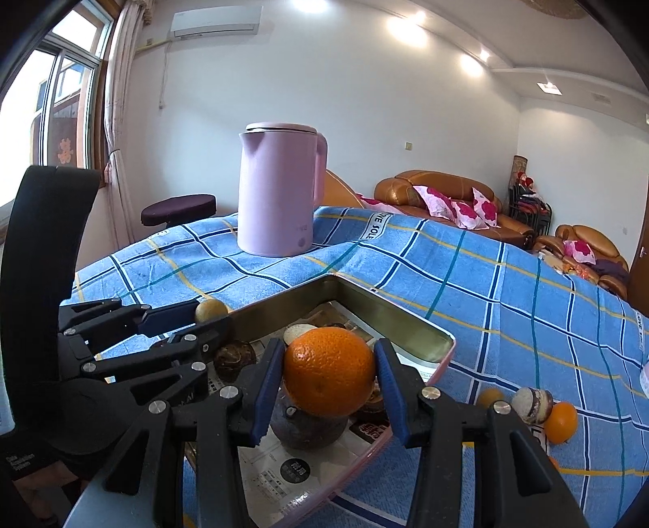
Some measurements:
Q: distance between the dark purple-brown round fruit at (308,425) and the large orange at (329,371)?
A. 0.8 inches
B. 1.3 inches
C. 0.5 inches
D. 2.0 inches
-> D.
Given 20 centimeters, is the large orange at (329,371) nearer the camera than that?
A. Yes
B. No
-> A.
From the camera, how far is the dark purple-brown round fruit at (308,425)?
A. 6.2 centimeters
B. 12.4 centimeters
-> B.
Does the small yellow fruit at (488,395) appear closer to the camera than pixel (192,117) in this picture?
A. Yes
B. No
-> A.
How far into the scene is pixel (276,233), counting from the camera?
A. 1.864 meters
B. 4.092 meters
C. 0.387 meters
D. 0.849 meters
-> C.
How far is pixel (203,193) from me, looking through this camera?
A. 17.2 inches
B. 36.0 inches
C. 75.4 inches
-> C.
